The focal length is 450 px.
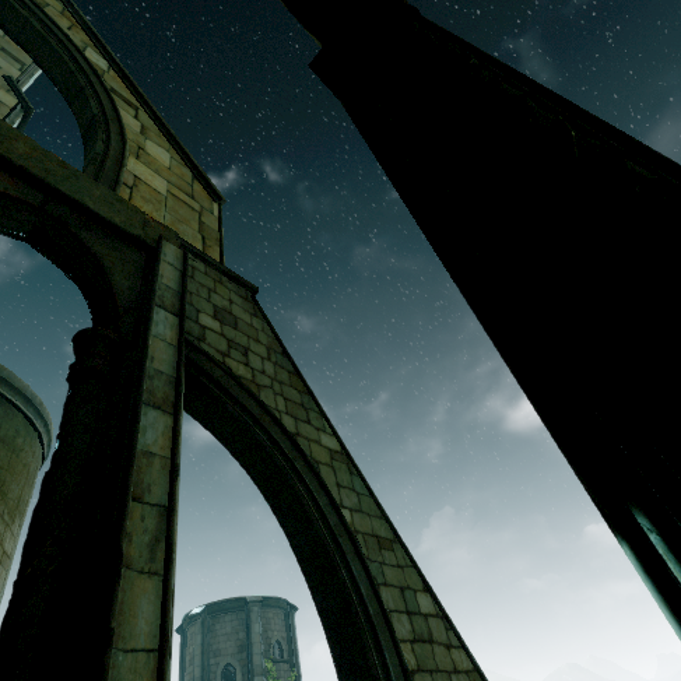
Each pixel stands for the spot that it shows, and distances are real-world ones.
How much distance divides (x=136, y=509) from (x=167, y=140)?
7.67 m

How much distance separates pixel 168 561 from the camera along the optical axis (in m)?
3.49

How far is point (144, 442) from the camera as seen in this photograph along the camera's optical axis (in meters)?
4.03

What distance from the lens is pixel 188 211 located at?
7564mm

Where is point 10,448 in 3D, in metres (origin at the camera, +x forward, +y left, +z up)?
(7.78, 6.16, -2.00)

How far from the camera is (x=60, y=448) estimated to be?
371cm

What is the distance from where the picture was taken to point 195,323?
19.1 ft

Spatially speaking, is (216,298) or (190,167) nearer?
(216,298)

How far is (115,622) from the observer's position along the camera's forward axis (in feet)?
9.65

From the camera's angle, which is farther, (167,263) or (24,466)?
(24,466)

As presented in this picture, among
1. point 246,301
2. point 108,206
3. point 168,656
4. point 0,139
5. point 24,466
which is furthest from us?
point 24,466

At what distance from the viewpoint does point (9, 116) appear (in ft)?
39.3

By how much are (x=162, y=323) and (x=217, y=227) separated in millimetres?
3418

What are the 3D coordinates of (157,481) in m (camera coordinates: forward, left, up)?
(3.88, 1.67, -1.27)

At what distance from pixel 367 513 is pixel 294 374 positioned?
7.59ft

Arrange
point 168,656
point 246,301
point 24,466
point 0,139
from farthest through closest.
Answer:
point 24,466, point 246,301, point 0,139, point 168,656

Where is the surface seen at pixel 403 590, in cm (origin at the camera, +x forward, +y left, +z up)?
(583, -78, -323)

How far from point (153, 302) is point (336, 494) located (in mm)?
3416

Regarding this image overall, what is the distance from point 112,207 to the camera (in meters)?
5.89

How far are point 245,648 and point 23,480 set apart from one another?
21.6 metres

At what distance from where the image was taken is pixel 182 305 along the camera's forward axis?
5.70 meters

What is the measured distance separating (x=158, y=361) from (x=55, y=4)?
8.73 m

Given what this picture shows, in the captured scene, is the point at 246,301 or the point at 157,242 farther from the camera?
the point at 246,301
